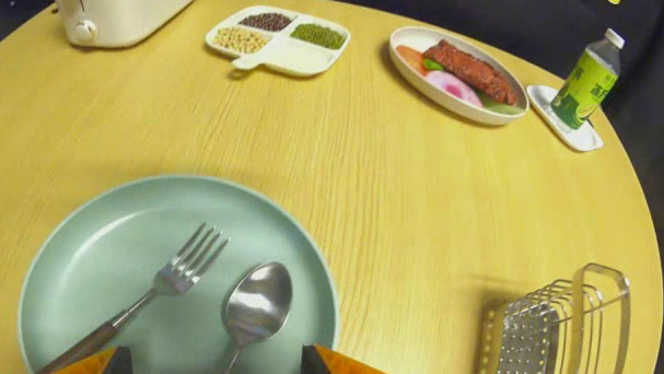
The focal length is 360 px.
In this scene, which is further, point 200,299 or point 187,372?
point 200,299

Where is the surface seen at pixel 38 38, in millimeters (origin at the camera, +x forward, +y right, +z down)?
(377, -426, -292)

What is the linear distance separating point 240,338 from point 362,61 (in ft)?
1.33

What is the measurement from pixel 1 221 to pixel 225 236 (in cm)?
19.1

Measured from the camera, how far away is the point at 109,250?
0.668 feet

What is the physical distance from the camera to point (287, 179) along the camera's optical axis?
28.8cm

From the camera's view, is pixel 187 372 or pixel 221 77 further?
pixel 221 77

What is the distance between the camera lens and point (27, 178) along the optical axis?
0.23 meters

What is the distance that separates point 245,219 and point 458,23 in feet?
2.29

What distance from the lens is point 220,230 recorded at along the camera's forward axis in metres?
0.24

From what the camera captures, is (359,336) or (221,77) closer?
(359,336)

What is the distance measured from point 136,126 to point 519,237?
0.38 meters

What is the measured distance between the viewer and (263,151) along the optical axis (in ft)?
0.99

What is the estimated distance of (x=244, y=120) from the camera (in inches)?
12.70

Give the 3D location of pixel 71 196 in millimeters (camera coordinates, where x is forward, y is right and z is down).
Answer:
(228, -202, 5)

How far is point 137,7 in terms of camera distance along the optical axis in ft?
1.10

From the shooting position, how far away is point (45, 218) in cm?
21.0
